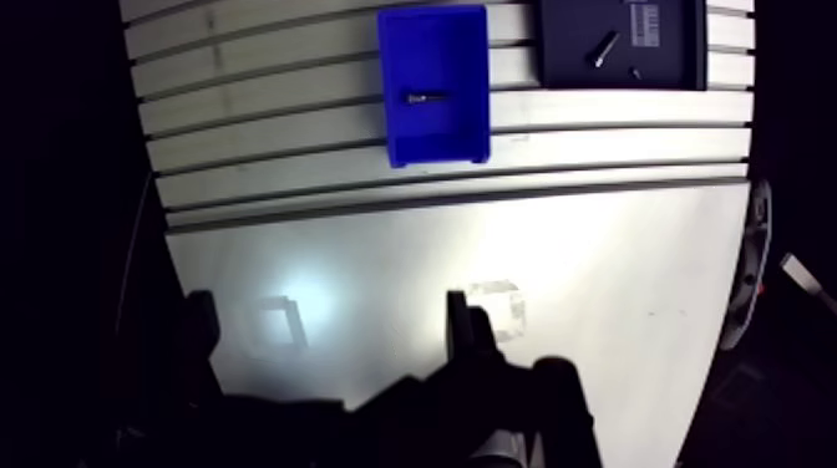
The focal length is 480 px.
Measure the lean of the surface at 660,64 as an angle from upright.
88 degrees.

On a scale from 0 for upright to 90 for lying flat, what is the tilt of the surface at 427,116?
86 degrees.

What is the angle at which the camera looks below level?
68 degrees.

